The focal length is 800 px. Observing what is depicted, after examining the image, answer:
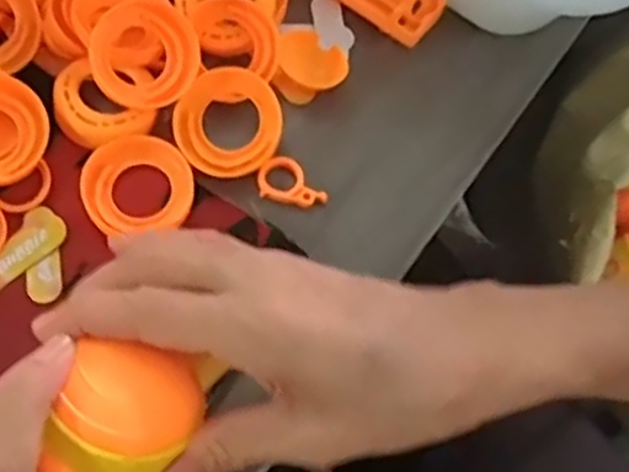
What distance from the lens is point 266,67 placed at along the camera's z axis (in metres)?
0.441

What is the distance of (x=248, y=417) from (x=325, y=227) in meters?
0.173

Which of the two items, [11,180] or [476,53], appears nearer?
[11,180]

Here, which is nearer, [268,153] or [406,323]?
[406,323]

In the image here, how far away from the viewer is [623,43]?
70.2cm

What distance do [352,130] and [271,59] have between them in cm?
6.0

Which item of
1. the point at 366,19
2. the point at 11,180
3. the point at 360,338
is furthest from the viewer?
the point at 366,19

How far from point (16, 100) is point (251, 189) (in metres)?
0.136

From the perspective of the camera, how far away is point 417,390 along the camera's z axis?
260 millimetres

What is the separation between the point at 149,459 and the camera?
0.256 m

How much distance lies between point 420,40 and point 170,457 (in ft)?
0.966

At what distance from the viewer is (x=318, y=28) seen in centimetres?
46.4

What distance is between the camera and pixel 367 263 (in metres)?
0.421

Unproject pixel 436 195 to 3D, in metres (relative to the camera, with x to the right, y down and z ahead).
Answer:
(0.065, -0.023, 0.443)

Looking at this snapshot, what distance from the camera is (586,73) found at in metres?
0.700

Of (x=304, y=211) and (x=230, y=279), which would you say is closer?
(x=230, y=279)

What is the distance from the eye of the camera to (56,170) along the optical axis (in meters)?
0.413

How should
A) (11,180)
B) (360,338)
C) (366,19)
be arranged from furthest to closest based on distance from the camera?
(366,19) > (11,180) > (360,338)

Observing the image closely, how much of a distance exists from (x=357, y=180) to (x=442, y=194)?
47mm

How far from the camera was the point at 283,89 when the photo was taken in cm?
44.7

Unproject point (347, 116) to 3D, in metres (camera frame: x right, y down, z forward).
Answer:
(0.018, -0.068, 0.452)

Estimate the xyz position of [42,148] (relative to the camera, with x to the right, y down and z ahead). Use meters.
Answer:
(-0.145, -0.046, 0.409)
